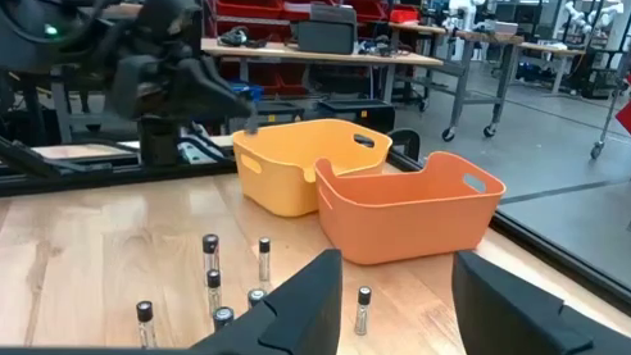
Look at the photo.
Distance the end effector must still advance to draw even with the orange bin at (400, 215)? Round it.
Something like 0.29 metres.
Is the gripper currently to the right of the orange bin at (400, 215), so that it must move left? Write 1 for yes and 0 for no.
0
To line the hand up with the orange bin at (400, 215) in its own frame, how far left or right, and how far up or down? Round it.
It's 0.03 metres to the right and 0.12 metres down.
